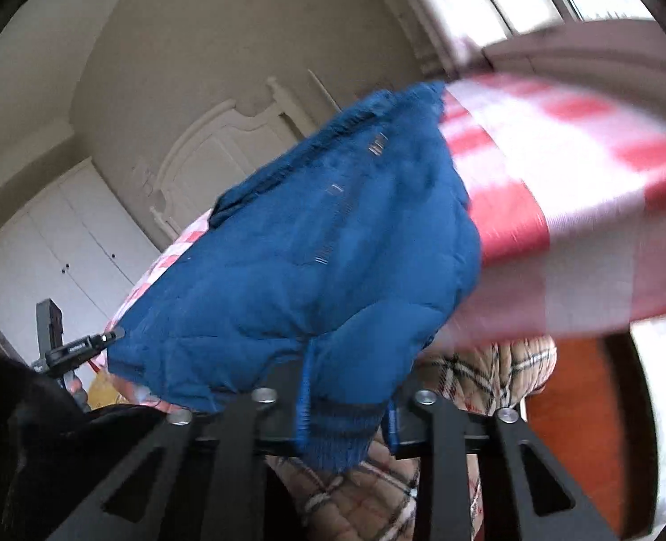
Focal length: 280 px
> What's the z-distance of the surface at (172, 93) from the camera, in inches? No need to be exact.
52 inches.
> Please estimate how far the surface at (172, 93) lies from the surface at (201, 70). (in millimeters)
296 millimeters.
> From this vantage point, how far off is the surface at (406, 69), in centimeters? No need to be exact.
102 centimeters.
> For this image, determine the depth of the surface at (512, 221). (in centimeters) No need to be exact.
10 centimeters.
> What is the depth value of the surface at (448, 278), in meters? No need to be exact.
0.09 meters.
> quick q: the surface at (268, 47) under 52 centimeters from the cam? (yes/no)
No.
